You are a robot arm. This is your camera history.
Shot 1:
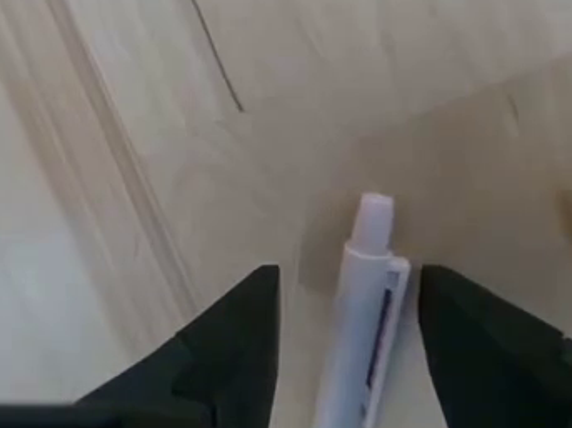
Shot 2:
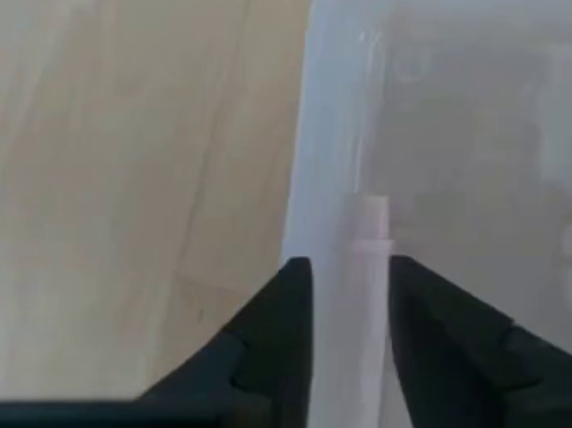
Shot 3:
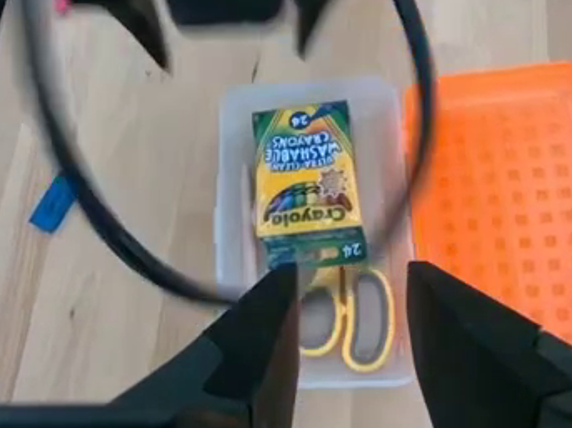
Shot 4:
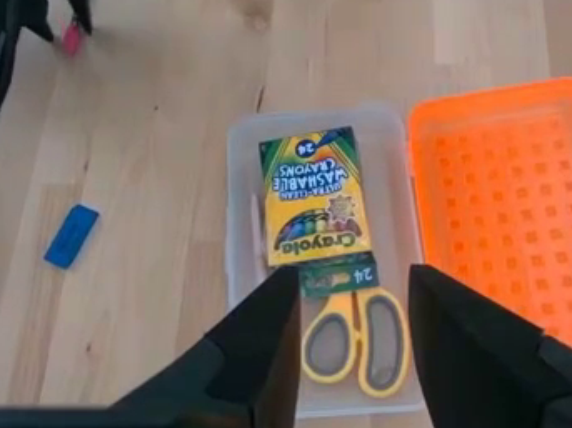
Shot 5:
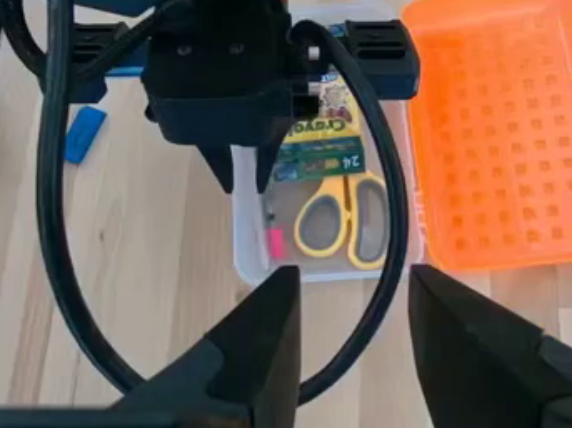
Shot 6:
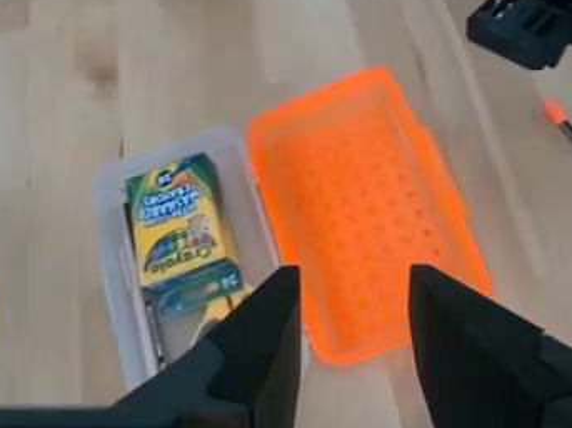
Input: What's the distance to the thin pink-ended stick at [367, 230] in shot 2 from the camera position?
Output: It's about 0.130 meters away.
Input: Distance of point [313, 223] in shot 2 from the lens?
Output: I'd estimate 0.122 meters.
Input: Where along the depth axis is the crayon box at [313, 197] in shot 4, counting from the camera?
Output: Roughly 0.377 meters from the viewpoint.
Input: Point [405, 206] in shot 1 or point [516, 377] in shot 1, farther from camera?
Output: The more distant is point [405, 206] in shot 1.
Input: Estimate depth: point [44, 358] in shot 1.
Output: It's 0.123 meters away.
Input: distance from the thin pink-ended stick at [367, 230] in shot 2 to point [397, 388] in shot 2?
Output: Just about 0.039 meters.
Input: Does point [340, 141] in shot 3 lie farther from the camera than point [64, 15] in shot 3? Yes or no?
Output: no
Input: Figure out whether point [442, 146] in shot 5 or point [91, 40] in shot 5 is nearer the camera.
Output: Point [91, 40] in shot 5, it seems.
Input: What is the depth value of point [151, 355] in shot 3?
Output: It's roughly 0.385 meters from the lens.
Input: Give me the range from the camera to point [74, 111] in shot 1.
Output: Somewhere near 0.106 meters.
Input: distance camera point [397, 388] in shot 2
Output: Point [397, 388] in shot 2 sits about 0.130 meters away.
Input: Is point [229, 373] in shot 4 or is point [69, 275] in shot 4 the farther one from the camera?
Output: The more distant is point [69, 275] in shot 4.
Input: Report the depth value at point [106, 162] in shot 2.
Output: Point [106, 162] in shot 2 sits about 0.159 meters away.
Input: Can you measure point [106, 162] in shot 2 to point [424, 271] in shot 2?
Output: About 0.102 meters.
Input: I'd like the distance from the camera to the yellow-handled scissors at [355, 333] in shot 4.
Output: I'd estimate 0.374 meters.
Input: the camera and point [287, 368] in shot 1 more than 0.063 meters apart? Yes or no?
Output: yes
